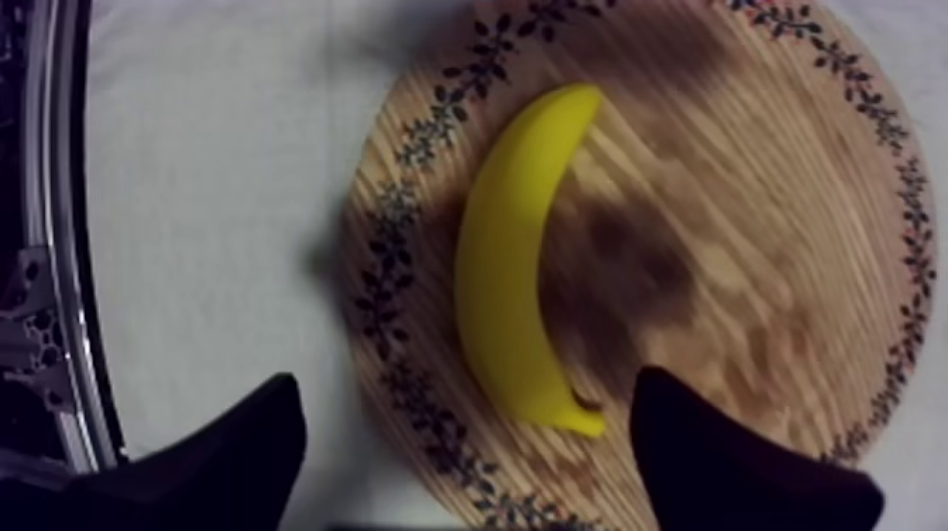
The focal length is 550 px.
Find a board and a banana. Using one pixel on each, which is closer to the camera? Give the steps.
Board: at (749, 240), depth ~ 23.1 cm
Banana: at (512, 270), depth ~ 20.2 cm
Compare the depths: 20.2 < 23.1
Closer to the camera: banana
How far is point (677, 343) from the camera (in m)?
0.237
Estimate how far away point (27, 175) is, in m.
0.220
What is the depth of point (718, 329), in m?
0.236
